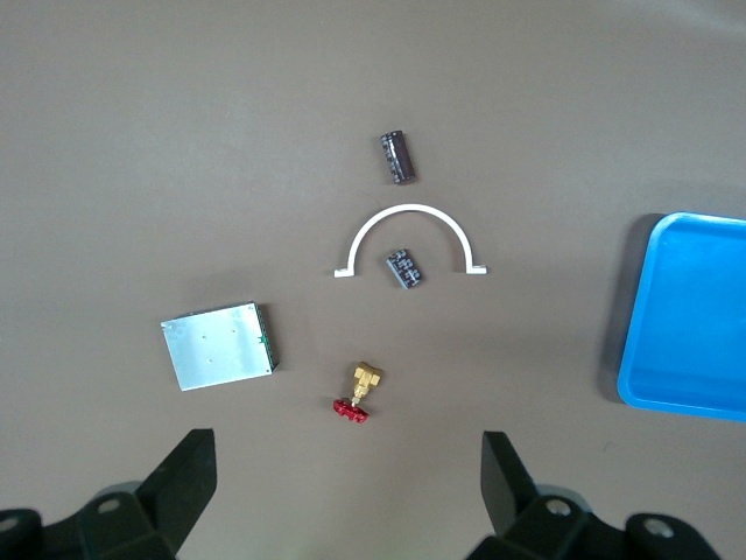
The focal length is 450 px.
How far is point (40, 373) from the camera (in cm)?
64.9
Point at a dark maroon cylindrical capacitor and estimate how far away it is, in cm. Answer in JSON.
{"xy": [394, 146], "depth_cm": 56.0}
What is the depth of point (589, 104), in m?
0.57
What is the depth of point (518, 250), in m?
0.60
